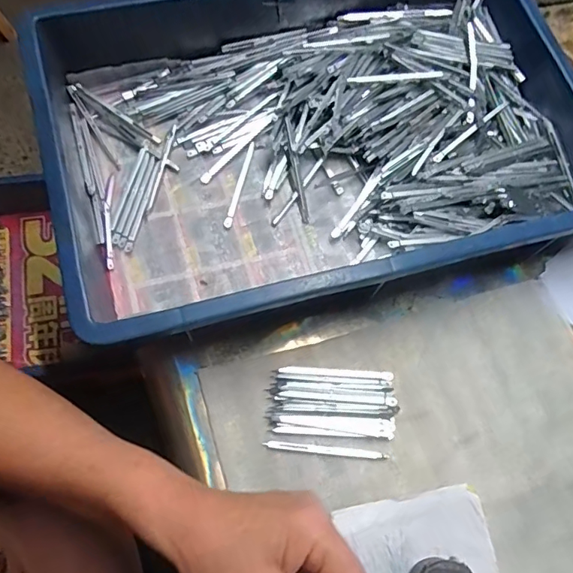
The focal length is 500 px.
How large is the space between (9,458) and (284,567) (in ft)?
0.504

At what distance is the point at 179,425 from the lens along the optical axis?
0.364m

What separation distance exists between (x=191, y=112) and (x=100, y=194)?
11.2 cm

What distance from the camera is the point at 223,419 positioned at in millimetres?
368

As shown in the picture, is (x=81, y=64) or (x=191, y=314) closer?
(x=191, y=314)

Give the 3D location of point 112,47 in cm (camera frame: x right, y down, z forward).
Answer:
(-14.4, -19.4, 43.6)

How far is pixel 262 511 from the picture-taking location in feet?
0.756

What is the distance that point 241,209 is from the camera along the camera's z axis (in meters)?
0.435

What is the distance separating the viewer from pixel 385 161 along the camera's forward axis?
0.439 m

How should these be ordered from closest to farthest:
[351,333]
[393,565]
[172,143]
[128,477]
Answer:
[128,477] < [393,565] < [351,333] < [172,143]

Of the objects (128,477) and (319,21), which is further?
(319,21)

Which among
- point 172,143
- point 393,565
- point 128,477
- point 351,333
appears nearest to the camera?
point 128,477

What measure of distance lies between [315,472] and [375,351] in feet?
0.351

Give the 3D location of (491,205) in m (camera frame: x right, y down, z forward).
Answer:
(0.169, -0.065, 0.420)

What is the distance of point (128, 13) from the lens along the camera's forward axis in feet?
1.373

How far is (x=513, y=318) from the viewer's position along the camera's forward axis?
41.5 centimetres

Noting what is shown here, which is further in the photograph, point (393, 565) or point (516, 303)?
point (516, 303)

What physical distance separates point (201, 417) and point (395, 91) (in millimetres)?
321

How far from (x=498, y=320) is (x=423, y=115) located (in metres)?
0.187

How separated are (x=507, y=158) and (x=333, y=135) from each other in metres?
0.148

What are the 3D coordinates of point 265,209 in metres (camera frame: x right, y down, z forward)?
(-0.018, -0.064, 0.438)

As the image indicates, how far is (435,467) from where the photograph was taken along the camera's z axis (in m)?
0.364

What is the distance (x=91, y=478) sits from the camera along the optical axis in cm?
24.4
